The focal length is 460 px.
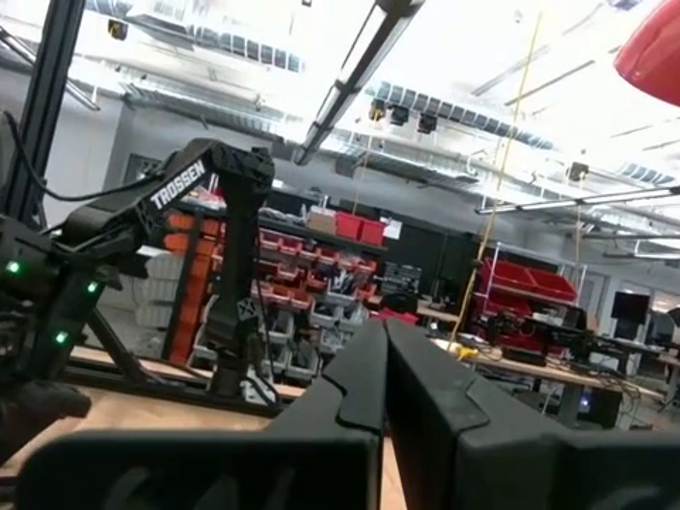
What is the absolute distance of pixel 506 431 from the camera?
56mm

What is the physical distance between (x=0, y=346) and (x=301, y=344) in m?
2.080

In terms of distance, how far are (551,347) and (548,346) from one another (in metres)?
0.027

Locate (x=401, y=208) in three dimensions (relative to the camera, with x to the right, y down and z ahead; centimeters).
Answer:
(70.3, -52.6, 525.9)

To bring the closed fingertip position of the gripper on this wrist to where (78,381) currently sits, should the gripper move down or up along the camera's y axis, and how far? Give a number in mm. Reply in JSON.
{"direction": "down", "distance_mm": 178}

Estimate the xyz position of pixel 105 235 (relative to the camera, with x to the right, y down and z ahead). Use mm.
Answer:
(-249, -20, 482)

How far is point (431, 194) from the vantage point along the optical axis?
5301 mm

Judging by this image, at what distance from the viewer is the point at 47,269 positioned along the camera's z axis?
440mm

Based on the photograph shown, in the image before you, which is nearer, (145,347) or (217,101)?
(145,347)

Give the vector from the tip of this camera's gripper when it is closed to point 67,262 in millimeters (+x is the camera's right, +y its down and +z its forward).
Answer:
(-282, -11, 343)

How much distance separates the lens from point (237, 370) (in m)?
0.749

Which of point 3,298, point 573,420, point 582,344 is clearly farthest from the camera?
point 582,344

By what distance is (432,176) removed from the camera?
532.7cm

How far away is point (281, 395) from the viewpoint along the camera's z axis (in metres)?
0.806

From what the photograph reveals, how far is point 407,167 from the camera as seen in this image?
5.272m

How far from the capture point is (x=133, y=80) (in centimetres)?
484.2

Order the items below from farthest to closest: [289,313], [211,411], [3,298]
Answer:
1. [289,313]
2. [211,411]
3. [3,298]

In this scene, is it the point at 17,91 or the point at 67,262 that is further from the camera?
the point at 17,91

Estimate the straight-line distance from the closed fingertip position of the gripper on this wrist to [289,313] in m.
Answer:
2.282

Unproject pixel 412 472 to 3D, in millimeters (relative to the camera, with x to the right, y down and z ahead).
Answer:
(12, 37, 78)

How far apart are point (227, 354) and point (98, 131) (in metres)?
5.067

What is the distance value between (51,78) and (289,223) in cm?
180.0

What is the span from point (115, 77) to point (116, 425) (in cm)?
522.4

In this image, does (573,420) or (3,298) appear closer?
(3,298)

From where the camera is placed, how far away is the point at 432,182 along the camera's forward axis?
5.316m

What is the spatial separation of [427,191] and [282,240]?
3221 mm

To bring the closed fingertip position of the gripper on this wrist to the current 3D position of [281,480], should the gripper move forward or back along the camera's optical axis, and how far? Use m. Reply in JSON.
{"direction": "back", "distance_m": 0.075}
